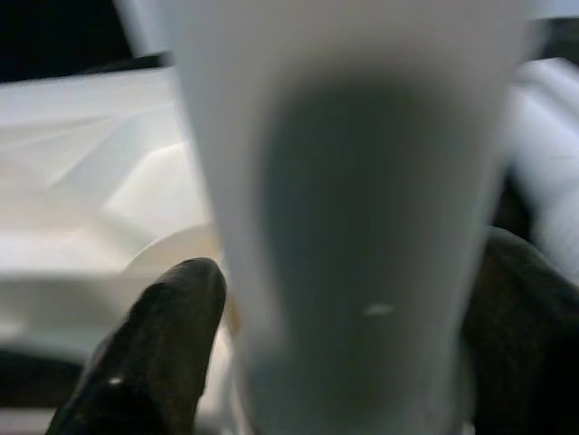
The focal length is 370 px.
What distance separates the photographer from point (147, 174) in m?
0.242

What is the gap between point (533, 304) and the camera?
0.064m

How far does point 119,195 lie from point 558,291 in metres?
0.218

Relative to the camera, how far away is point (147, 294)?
8.3 centimetres

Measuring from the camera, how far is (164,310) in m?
0.068

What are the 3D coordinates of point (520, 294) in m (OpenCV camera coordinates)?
(0.042, 0.015, 0.066)

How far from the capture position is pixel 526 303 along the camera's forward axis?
0.065 meters

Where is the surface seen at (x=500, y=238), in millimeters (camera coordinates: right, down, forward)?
(42, 5, 73)

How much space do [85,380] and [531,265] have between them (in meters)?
0.084

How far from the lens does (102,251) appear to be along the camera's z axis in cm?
17.9

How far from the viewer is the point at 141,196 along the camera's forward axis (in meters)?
0.223

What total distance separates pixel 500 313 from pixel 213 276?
5.6 centimetres

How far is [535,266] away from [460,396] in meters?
0.030

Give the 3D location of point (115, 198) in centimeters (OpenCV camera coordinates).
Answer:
(-10.5, -0.8, 21.8)

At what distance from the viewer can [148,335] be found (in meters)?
0.062

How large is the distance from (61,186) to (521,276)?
239 mm

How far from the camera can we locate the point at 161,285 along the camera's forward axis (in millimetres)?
83
